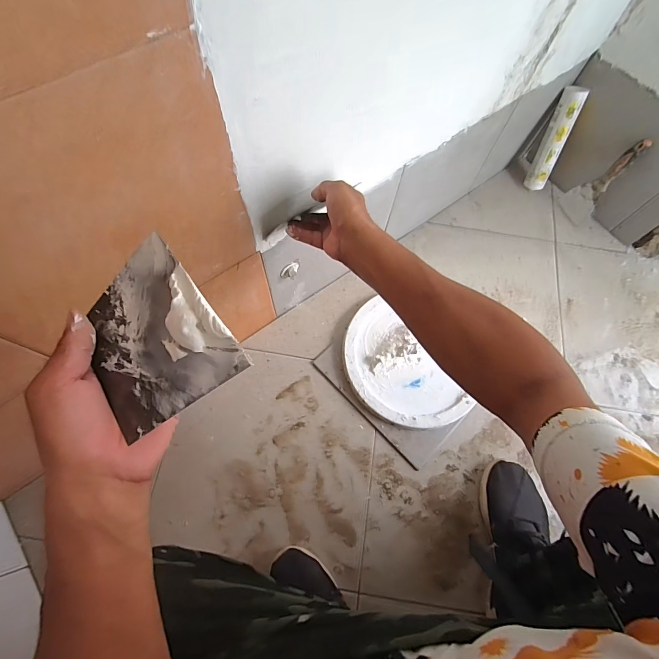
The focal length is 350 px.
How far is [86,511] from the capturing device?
21.5cm

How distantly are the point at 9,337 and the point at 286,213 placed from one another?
1.136 feet

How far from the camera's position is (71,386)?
22.4cm

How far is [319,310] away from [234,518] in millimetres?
448

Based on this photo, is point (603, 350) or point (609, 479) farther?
point (603, 350)

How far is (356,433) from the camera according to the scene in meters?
0.707

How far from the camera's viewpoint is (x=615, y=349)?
0.811 m

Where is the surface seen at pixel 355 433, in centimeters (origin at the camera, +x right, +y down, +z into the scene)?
(5.2, 20.9, 70.7)

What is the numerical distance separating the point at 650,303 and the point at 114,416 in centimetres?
114.4

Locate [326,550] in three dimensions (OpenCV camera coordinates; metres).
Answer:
(-0.005, 0.403, 0.640)

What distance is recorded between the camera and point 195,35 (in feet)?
0.850

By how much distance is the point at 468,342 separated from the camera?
1.118ft

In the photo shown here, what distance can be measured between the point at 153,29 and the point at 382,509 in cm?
72.4

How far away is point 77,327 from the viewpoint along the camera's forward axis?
0.798 feet

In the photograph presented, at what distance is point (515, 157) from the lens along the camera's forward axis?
3.194 ft

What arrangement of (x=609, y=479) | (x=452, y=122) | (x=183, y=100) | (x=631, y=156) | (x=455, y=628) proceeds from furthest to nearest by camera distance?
(x=631, y=156) → (x=452, y=122) → (x=455, y=628) → (x=183, y=100) → (x=609, y=479)

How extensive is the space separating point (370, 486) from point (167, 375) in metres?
0.553

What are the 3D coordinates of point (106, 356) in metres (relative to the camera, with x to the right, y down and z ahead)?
(-0.160, 0.020, 0.253)

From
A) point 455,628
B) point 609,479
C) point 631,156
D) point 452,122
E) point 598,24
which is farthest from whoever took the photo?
point 631,156

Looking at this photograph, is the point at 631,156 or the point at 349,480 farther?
the point at 631,156

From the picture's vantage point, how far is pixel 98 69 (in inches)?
9.35

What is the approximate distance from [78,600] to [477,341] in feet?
1.164

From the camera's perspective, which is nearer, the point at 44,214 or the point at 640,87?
the point at 44,214
